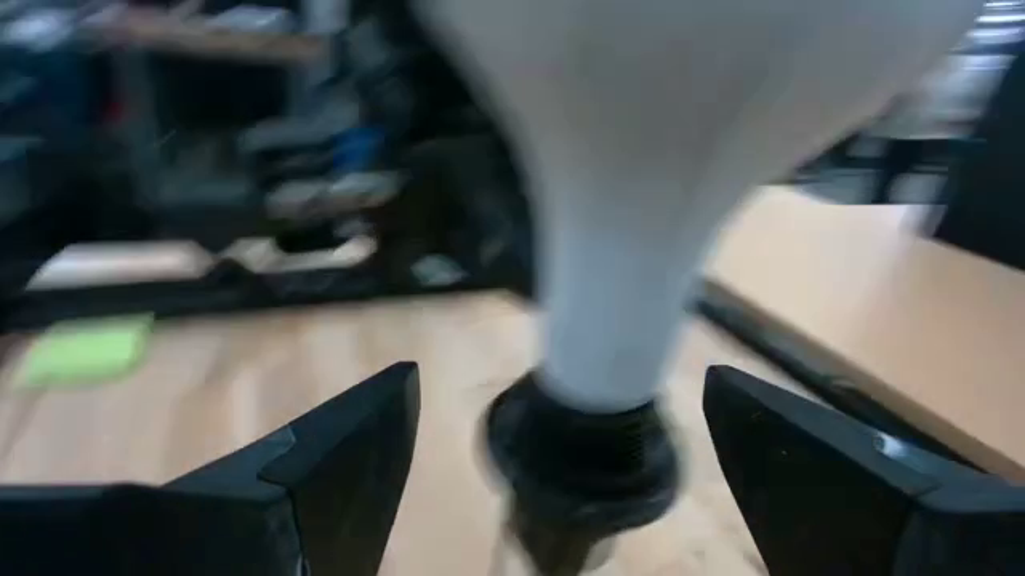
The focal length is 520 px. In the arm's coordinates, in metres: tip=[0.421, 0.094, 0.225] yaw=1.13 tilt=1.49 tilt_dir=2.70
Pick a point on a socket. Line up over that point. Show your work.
Socket: pixel (586, 456)
Going straight down, the gripper lands at: (565, 377)
Gap right in the picture ≈ 0.006 m
Gap up in the picture ≈ -0.007 m
Picture right, in the arm's axes = (cos(yaw), sin(yaw)) = (cos(1.13), sin(1.13)) = (0.427, 0.904)
Picture up, in the arm's axes = (-sin(yaw), cos(yaw)) = (-0.904, 0.427)
Move = gap right * picture right + gap up * picture up = 0.006 * (0.427, 0.904) + (-0.007) * (-0.904, 0.427) = (0.009, 0.002) m
Goal = tip + move = (0.421, 0.094) + (0.009, 0.002) = (0.430, 0.096) m
Distance to move = sqrt(0.009^2 + 0.002^2) = 0.009 m
Lined up to begin with (within 0.02 m)? 0.009 < 0.02, so yes
